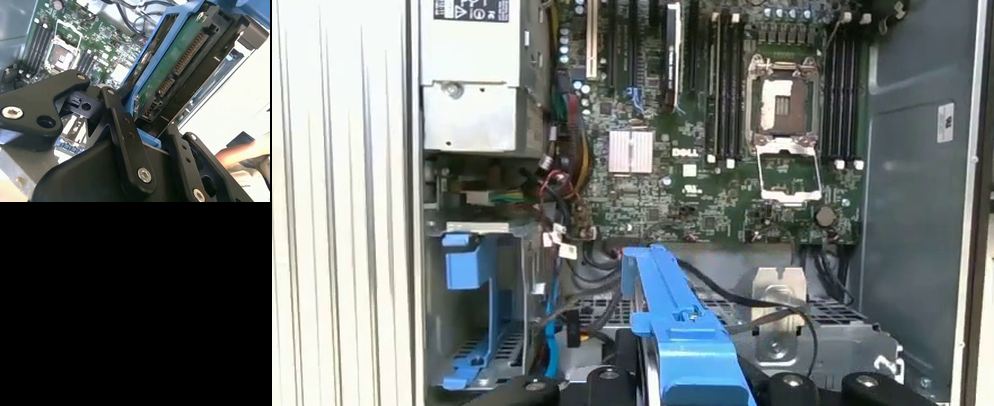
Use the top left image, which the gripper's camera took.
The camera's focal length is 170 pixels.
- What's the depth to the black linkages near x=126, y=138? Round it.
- about 0.08 meters
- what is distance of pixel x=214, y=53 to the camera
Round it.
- about 0.10 meters
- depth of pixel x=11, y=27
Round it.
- about 0.35 meters
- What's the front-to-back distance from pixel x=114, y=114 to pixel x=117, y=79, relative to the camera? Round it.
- about 0.39 meters
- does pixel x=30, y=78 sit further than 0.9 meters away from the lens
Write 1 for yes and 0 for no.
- 0
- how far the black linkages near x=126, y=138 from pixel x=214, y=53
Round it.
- about 0.07 meters
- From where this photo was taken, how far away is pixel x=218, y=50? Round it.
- about 0.10 meters
